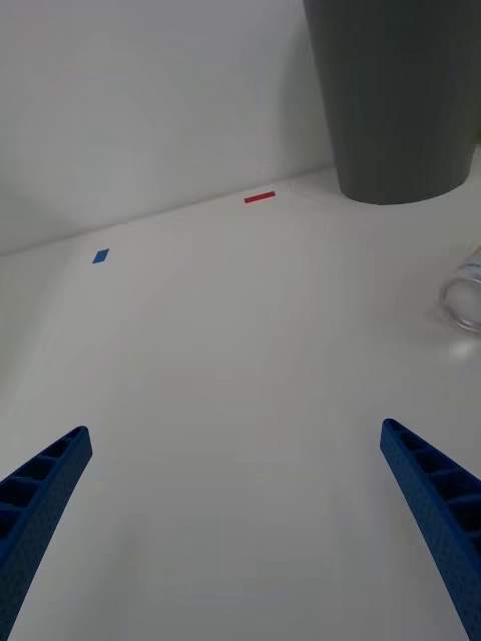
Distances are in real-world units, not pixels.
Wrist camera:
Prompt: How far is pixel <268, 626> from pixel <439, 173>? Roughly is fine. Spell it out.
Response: Forty-five centimetres

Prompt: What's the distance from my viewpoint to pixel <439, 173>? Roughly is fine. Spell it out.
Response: Forty-three centimetres

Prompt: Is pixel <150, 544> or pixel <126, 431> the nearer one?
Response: Pixel <150, 544>

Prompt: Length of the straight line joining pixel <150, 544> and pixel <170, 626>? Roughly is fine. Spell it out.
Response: Four centimetres

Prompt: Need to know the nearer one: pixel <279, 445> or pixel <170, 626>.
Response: Pixel <170, 626>

